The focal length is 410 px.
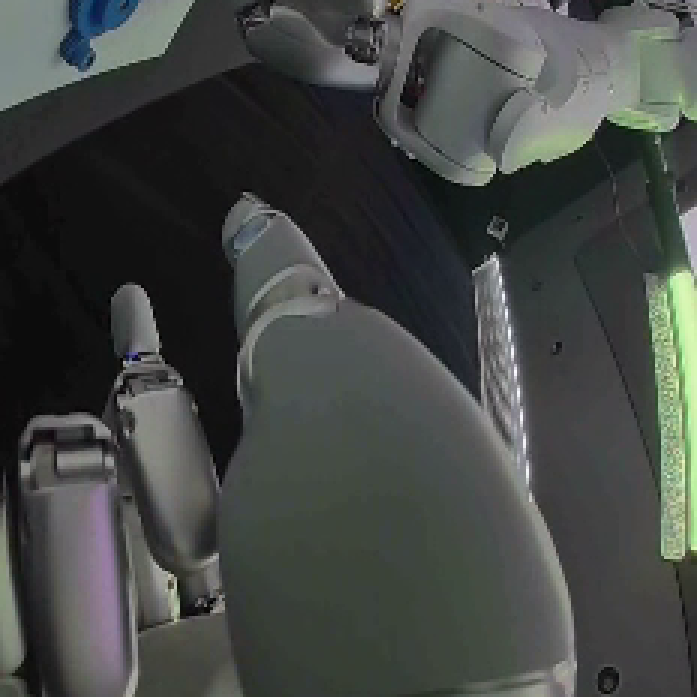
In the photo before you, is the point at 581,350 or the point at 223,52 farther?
the point at 581,350

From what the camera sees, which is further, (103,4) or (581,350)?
(581,350)

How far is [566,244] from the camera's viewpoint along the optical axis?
96.33 inches

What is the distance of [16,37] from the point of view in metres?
0.155

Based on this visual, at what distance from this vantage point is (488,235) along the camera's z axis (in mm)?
2831

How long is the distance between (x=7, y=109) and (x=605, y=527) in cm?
179.9

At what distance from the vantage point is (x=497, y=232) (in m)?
2.817

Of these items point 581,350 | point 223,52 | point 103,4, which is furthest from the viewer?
point 581,350

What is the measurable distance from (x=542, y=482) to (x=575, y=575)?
389 millimetres

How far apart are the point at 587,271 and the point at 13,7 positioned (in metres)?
2.582

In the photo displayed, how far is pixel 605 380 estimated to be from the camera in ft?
5.643

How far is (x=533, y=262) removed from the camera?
257.1 centimetres

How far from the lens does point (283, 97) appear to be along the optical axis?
1.499 metres

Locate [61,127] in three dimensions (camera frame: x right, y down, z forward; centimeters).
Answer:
(-25.3, -17.1, 28.8)

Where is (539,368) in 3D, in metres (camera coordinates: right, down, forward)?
(1.000, 0.071, 2.044)

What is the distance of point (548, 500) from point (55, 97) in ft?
5.984

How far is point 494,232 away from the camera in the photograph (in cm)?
282.1

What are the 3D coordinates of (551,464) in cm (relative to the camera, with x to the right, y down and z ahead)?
(89.8, 38.3, 167.0)

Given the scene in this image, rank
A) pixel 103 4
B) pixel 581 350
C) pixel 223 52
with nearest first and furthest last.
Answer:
pixel 103 4
pixel 223 52
pixel 581 350

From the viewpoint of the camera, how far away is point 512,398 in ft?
6.687

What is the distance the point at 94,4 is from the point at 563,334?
2279 millimetres

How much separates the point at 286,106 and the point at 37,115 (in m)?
1.388
